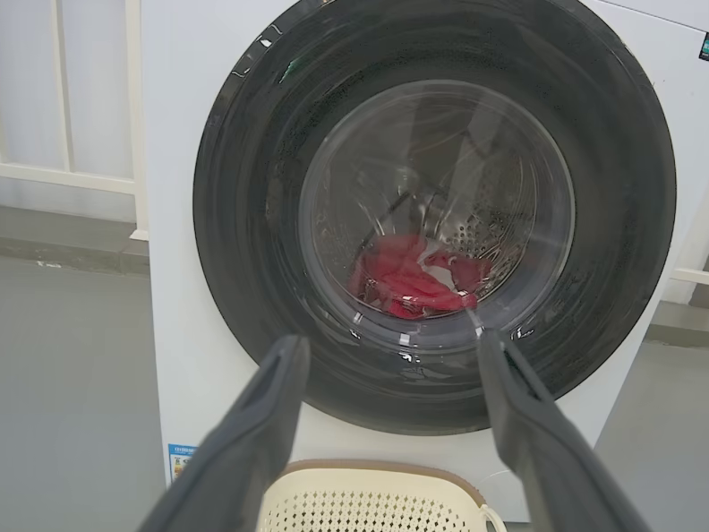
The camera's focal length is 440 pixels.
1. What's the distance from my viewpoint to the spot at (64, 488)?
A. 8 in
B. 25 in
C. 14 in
B
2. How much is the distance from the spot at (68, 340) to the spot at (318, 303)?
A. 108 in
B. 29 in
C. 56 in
B
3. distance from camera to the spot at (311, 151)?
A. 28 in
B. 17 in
B
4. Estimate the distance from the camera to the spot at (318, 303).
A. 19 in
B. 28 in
A
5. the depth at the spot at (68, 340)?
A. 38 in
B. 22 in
A
